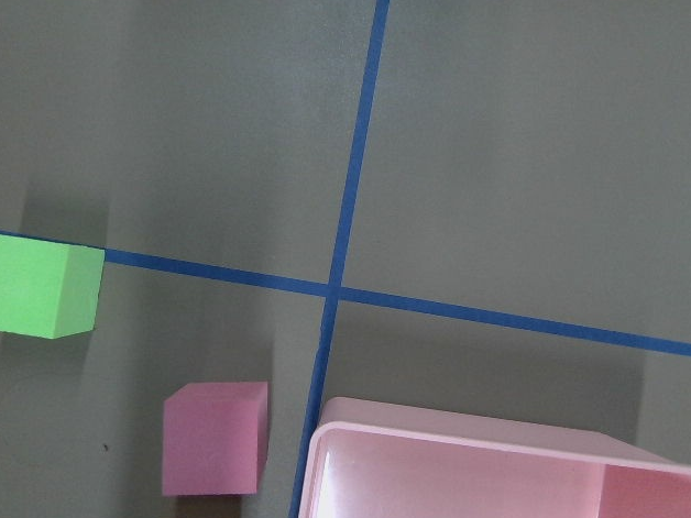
[request] Could you tell me how far apart the spot at pixel (360, 78) and the spot at pixel (68, 415) really are? (in metres) A rough figure will do.
[reply] 0.34 metres
[request] Could you tell me how far apart the spot at pixel (207, 68) and the spot at pixel (635, 91) really are? (in metres) A rough figure will do.
[reply] 0.34 metres
[request] Could you tell me how far apart the spot at pixel (22, 108) and the spot at pixel (80, 381) really are? (in metres) A rough figure will do.
[reply] 0.21 metres
[request] I want to know how far the spot at pixel (360, 78) is from the camera. (in metres) A rough figure will do.
[reply] 0.40 metres
[request] So how far away from us is the spot at pixel (22, 108) in this picture? (in metres) A rough figure will do.
[reply] 0.38 metres
[request] How far into the scene is the spot at pixel (635, 91), counting from the camera? (in metres) A rough figure will do.
[reply] 0.41 metres
[request] So how far away from us is the spot at pixel (207, 68) in this picture? (in metres) A rough figure will do.
[reply] 0.39 metres
